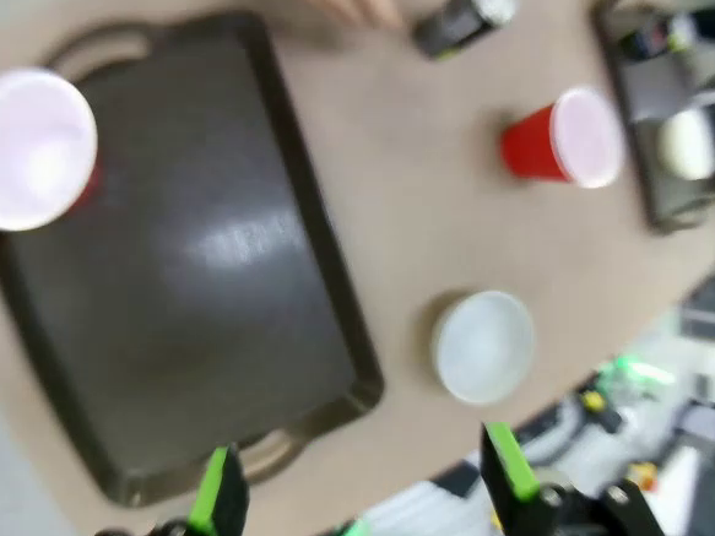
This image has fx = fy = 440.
> What depth does the camera see the spot at (556, 275) at?
about 505 millimetres
> Which is farther from the spot the photo was taken from, the spot at (595, 66) or the spot at (307, 306)?
the spot at (595, 66)
> Identify whichever of the spot at (401, 299) and the spot at (648, 23) lies farther from the camera.
the spot at (648, 23)
> How far does the spot at (151, 356) lie from the point of view of this shot?
about 349 millimetres
> What's the distance to the spot at (112, 287) from the camera position?
about 330 millimetres
> Judging from the image, how far is the spot at (151, 356) from the spot at (112, 287)?
about 68 millimetres
